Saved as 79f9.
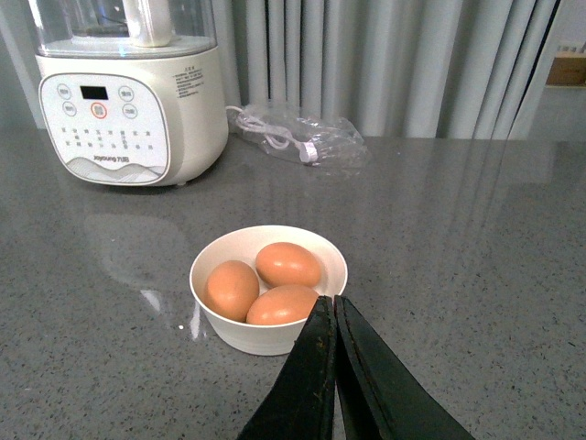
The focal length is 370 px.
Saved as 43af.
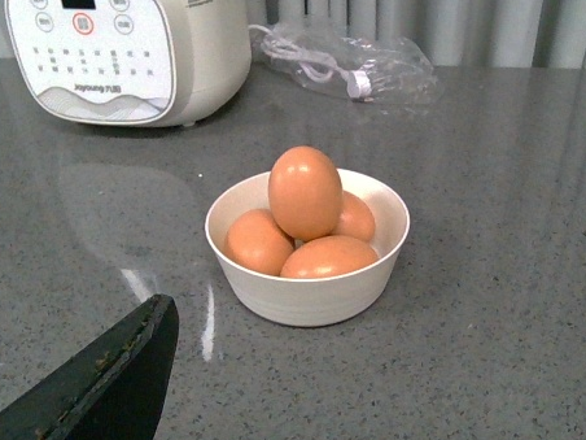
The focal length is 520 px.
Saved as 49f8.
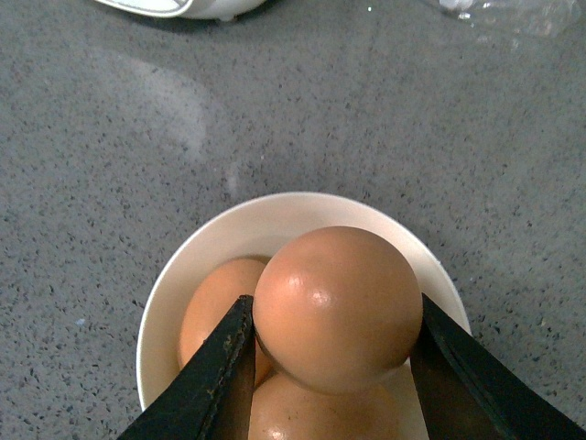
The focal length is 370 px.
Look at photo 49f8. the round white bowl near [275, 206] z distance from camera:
6.2 inches
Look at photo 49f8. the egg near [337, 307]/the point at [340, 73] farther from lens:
The point at [340, 73]
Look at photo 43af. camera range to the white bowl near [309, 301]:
10.8 inches
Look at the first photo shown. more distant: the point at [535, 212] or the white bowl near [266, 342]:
The point at [535, 212]
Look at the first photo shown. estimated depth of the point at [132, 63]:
15.3 inches
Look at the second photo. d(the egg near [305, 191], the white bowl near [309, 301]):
2.4 inches
